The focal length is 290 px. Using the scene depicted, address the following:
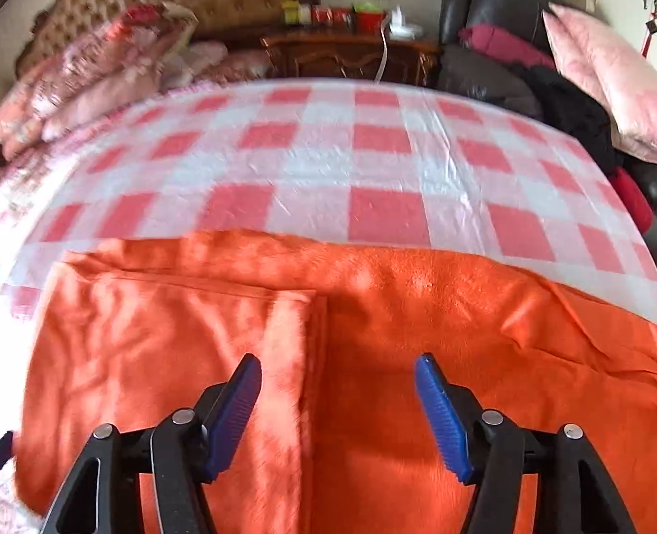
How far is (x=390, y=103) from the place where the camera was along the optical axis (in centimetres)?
32.2

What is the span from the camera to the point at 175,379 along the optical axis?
126 millimetres

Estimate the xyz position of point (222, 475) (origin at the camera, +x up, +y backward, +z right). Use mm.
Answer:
(-94, -103, -50)

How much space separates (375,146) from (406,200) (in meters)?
0.078

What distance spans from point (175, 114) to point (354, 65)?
680 millimetres

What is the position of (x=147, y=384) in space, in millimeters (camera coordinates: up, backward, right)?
(-59, -123, -96)

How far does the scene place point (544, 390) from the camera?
0.378ft

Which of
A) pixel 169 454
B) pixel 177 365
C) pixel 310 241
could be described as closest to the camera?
pixel 169 454

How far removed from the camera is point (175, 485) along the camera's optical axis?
4.3 cm

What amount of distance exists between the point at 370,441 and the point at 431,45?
1054 mm

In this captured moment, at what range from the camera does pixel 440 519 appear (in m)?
0.090

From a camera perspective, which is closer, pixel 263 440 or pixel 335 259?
pixel 263 440

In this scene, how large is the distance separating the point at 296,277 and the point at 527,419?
0.143 metres

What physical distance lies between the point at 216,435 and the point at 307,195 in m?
0.182

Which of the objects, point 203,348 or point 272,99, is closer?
point 203,348

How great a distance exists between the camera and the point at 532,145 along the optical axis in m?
0.294

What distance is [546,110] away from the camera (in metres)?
0.475

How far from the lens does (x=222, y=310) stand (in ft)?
0.468

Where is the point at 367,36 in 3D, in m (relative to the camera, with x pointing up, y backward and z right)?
(0.728, -0.707, 0.110)

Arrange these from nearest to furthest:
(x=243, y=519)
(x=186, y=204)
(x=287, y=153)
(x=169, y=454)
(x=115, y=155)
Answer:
1. (x=169, y=454)
2. (x=243, y=519)
3. (x=186, y=204)
4. (x=287, y=153)
5. (x=115, y=155)

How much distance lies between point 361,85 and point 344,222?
28.3 centimetres

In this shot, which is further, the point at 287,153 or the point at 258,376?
the point at 287,153

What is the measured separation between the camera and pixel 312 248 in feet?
0.513
